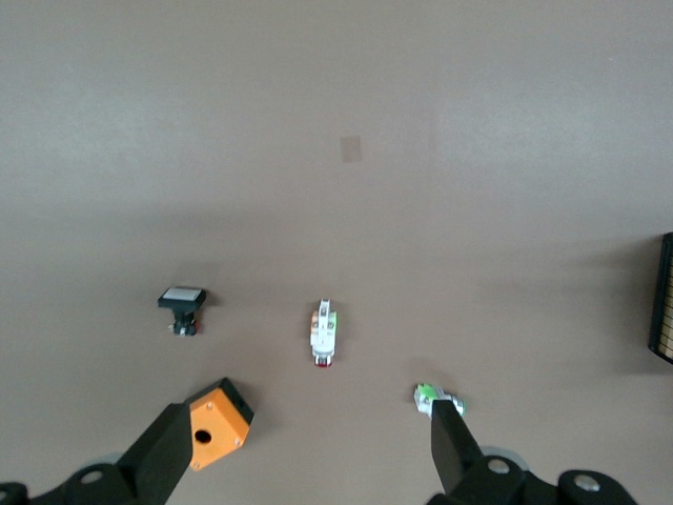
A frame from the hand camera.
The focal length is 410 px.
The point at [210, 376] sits 55.6 centimetres from the camera.
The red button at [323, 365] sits 51.4 centimetres from the camera.
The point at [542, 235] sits 50.1 centimetres from the camera.
